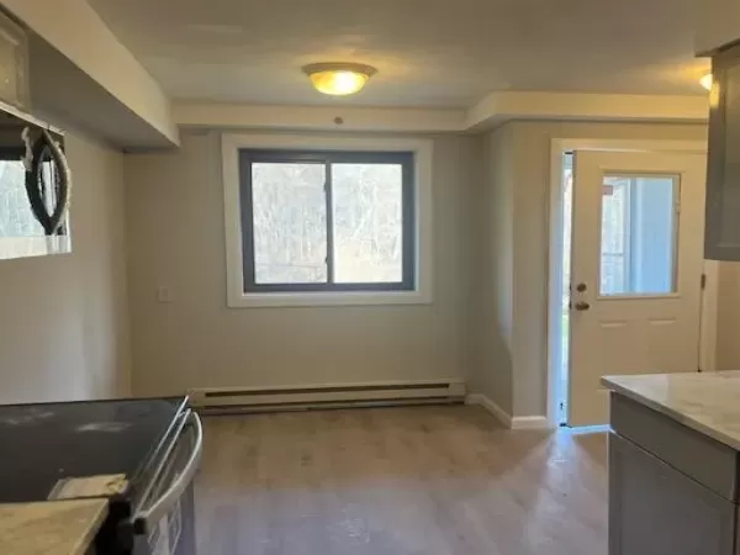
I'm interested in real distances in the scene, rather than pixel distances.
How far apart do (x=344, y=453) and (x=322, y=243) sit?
5.45 ft

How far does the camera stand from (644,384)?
209 cm

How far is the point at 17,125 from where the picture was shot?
1512 millimetres

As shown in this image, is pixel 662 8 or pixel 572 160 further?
pixel 572 160

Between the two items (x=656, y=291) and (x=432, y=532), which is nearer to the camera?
(x=432, y=532)

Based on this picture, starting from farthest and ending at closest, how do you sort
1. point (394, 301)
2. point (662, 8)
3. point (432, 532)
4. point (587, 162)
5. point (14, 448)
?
1. point (394, 301)
2. point (587, 162)
3. point (432, 532)
4. point (662, 8)
5. point (14, 448)

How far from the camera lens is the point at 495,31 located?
2.70 m

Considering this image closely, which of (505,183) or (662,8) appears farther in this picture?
(505,183)

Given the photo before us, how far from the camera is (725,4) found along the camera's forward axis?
203cm

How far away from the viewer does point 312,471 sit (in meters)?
3.65

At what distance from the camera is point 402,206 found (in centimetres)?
498

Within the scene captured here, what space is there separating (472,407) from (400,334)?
0.78 m

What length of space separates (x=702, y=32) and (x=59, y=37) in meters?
2.08

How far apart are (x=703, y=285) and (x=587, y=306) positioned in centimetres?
87

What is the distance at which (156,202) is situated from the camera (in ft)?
15.3

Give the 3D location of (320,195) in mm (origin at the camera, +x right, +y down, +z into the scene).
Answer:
(-374, -619, 4905)

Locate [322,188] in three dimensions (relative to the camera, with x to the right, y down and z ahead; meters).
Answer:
(-0.35, -0.67, 4.90)

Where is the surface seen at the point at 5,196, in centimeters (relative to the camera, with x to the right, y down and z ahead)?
(-82, -18, 150)

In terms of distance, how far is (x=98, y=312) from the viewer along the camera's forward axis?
3.94 m

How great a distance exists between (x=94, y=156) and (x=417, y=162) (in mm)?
2190

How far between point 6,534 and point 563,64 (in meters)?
3.08

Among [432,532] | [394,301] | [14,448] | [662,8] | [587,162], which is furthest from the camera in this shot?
[394,301]

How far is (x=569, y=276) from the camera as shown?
4.28 metres
